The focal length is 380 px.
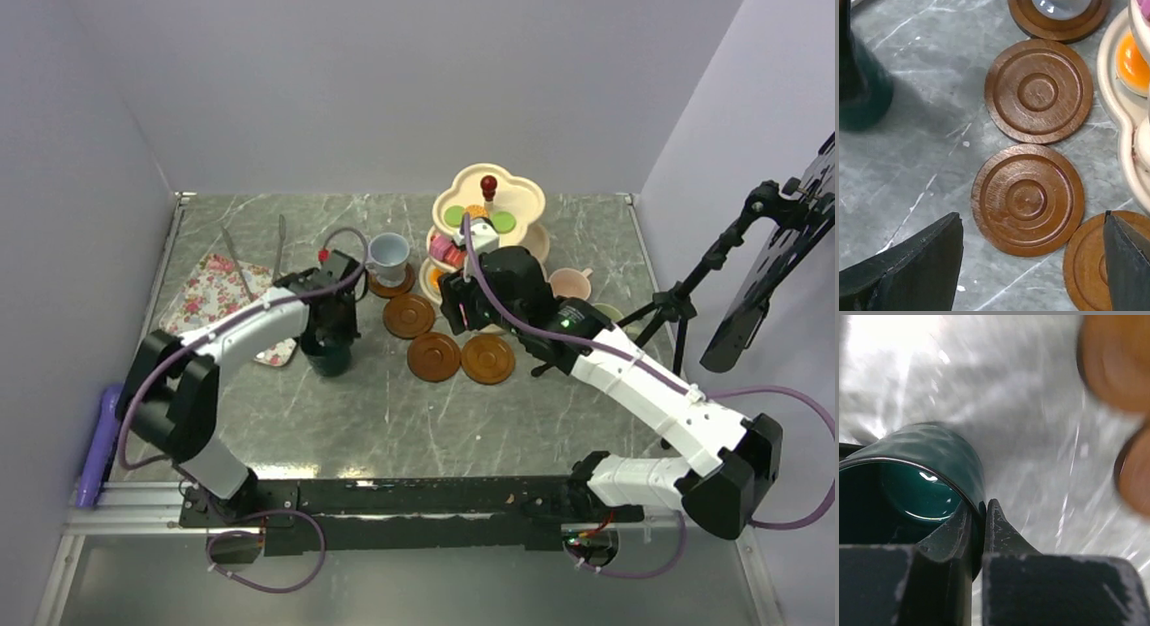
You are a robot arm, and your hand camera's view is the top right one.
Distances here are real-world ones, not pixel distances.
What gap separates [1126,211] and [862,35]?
33.2 centimetres

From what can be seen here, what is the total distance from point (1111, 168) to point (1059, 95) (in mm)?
90

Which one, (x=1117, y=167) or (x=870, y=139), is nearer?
(x=1117, y=167)

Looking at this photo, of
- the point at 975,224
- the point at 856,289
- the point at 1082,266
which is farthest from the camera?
the point at 975,224

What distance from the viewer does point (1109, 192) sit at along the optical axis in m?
0.363

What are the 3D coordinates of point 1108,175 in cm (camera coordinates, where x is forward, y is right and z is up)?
(36.6, 11.2, -2.0)

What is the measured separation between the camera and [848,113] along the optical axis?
1.202 ft

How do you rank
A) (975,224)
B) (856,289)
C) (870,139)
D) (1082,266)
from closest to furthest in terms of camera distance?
(856,289) < (1082,266) < (975,224) < (870,139)

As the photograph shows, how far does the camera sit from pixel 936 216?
38.7 cm

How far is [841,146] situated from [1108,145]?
0.894 feet

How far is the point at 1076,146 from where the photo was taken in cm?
37.6

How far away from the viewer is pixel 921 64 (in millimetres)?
418

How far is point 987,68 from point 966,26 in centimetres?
5.2

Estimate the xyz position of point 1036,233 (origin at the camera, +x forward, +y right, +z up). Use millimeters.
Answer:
(359, 40, -74)

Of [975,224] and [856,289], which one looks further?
[975,224]

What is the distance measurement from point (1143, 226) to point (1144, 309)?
0.286m

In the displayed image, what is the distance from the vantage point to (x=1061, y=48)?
0.387 metres

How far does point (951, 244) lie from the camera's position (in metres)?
0.132

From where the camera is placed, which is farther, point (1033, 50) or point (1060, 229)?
point (1033, 50)

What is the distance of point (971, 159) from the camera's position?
39.1cm

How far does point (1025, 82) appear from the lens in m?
0.391

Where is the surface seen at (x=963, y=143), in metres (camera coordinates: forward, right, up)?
(0.396, -0.030, 0.012)

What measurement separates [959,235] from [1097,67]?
28.2cm
